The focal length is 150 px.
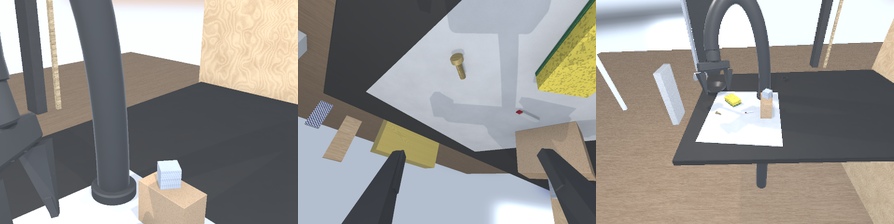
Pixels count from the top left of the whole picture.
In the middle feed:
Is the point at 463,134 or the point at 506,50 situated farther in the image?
the point at 463,134

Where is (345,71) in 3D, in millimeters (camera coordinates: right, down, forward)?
(-165, -65, 245)

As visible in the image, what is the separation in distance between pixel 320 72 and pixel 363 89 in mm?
2118

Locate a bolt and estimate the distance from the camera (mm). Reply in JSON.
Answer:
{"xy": [457, 62], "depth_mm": 171}

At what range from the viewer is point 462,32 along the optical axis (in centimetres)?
15.5

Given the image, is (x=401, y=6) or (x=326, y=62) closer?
(x=401, y=6)

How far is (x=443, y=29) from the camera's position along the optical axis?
0.156m

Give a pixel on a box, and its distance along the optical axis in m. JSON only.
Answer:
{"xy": [556, 140], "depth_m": 0.259}

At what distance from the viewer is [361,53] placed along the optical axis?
0.670 feet

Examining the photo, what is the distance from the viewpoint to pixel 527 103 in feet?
0.775

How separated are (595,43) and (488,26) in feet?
0.282

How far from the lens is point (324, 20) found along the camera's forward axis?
122.3cm

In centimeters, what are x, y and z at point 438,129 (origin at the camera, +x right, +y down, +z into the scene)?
(-2.1, 4.4, 38.0)

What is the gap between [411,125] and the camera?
39.3 centimetres

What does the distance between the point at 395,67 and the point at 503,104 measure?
0.178 metres

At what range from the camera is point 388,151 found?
1830 mm

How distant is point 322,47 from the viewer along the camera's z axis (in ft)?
4.838

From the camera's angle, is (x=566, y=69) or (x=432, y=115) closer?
(x=566, y=69)

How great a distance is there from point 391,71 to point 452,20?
0.398ft

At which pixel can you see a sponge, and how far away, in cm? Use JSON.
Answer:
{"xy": [575, 57], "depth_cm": 12.8}
